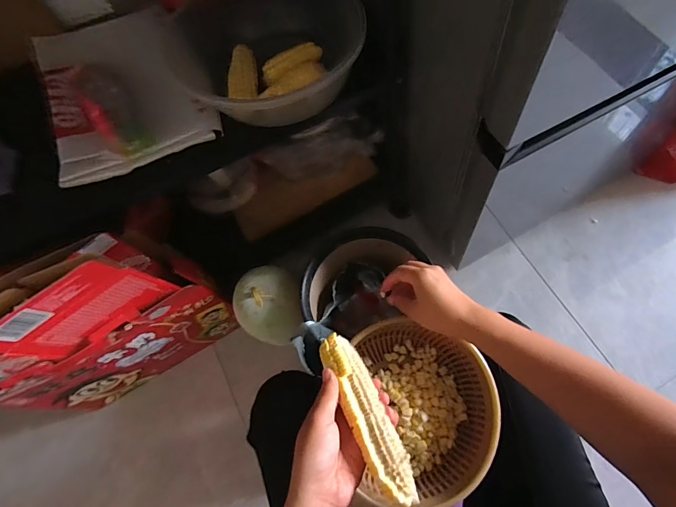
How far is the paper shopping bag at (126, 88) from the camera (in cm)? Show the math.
Opposite edges: (57, 154), (218, 113)
Actual size ≈ 27.2 cm
Size in the image = √((218 − 57)² + (154 − 113)²) = 166 px
Focal length ≈ 380 px
Depth = focal length × actual size ÷ size in the image = 380 × 27.2 ÷ 166 = 62.3 cm
